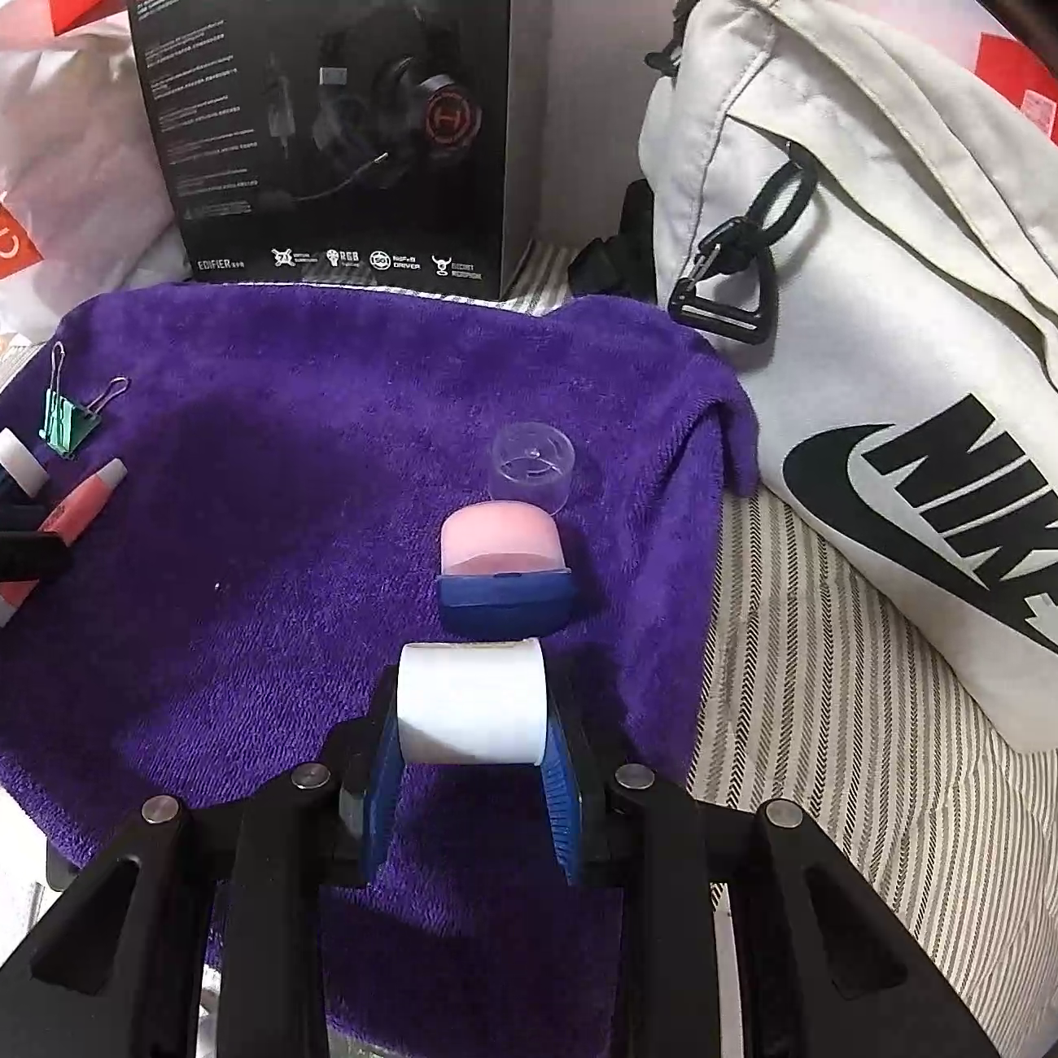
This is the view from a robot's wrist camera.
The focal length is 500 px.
**vertically in the picture, does the white cylinder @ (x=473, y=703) go down or up to reach the black headset box @ (x=333, y=141)?**
Up

**Which way, closer to the camera or farther from it, must the white cylinder be carried to arrive at the black headset box @ (x=333, y=141)?**
Farther

**Compared with 6.9 cm, is the white cylinder narrower?**
Yes

